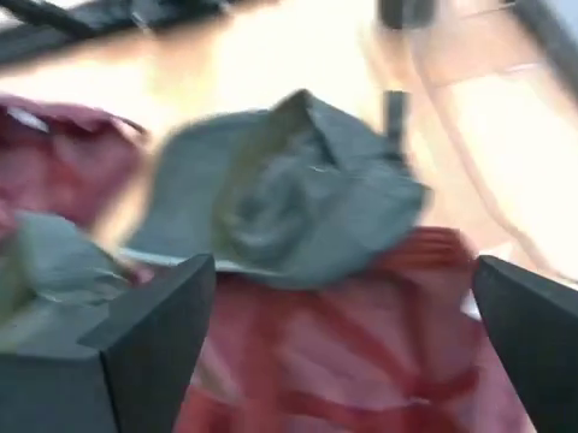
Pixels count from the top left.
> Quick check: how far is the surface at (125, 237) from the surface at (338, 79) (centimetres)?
Straight line: 27.5 cm.
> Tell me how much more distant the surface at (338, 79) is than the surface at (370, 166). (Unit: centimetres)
12.6 cm more distance.
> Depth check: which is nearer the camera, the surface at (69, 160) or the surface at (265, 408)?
The surface at (265, 408), I think.
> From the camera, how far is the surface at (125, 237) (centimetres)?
Its depth is about 38.0 cm.
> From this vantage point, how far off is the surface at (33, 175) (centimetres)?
Close to 42.4 cm.
